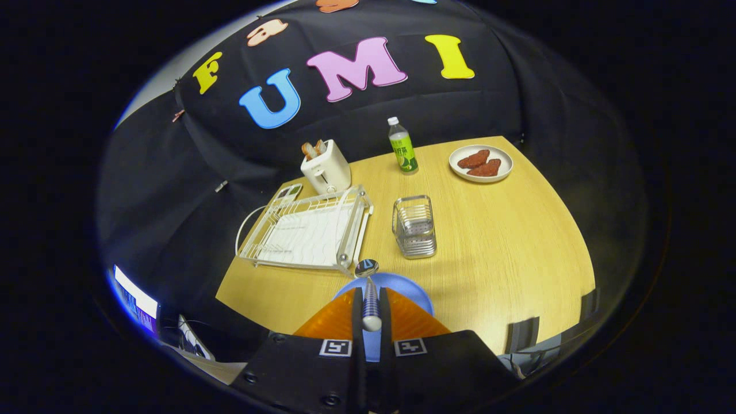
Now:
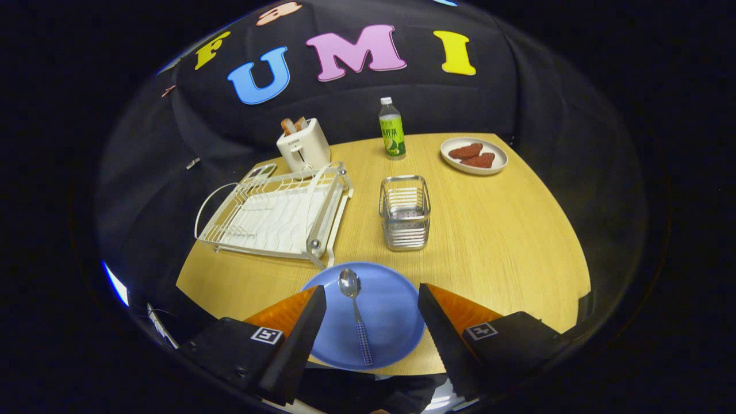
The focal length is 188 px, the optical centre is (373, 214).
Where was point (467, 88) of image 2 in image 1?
[469, 92]
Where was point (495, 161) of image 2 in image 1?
[501, 167]
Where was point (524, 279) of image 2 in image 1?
[524, 279]
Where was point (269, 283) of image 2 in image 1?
[306, 291]
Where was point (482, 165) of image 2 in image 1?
[488, 173]
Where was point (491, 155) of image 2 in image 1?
[497, 161]
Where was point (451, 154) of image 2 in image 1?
[459, 164]
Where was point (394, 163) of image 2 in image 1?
[408, 177]
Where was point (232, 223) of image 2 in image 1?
[268, 241]
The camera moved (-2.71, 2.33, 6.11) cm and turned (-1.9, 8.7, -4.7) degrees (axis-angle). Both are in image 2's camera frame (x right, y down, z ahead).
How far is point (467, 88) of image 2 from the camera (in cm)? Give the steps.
In image 1: (469, 92)
Lens distortion: too large to triangulate
Depth ≈ 53.8 cm
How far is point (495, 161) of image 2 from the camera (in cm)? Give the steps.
In image 1: (501, 167)
Lens distortion: too large to triangulate
Depth ≈ 43.2 cm
